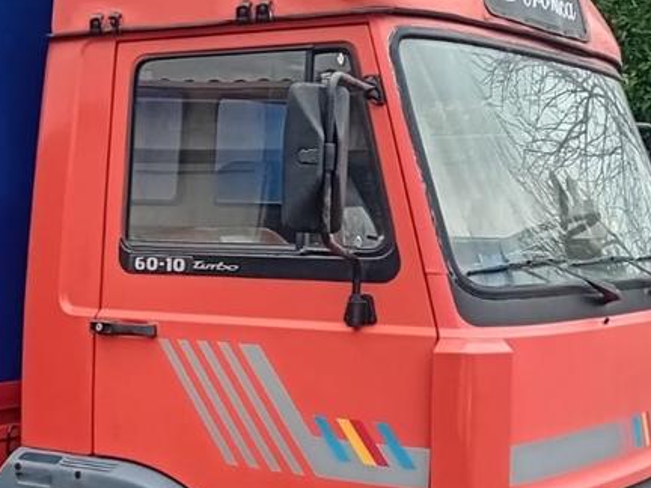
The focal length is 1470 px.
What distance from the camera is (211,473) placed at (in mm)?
4062

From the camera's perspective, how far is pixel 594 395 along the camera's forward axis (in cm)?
421

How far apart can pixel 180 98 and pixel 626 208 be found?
1.50 meters

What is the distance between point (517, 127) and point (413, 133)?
0.51 m

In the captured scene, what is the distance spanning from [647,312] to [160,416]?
1.49 m

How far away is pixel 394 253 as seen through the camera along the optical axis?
3.83 meters

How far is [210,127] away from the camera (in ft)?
13.6

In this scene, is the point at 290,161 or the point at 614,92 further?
the point at 614,92

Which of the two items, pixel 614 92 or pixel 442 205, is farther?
pixel 614 92

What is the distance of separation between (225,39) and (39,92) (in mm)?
730

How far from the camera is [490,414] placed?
145 inches

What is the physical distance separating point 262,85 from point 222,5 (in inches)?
10.3

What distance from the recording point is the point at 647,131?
576cm

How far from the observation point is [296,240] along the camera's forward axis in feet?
13.0

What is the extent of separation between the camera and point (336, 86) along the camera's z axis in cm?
374

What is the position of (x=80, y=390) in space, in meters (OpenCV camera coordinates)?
(-0.71, 0.43, 4.21)

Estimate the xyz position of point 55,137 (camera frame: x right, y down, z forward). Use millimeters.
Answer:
(-796, -317, 4291)

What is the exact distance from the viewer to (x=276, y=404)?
13.0 ft

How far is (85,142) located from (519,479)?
1.54 m

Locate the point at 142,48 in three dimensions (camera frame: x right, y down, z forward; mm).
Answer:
(-527, -564, 4226)

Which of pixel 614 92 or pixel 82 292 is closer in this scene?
pixel 82 292
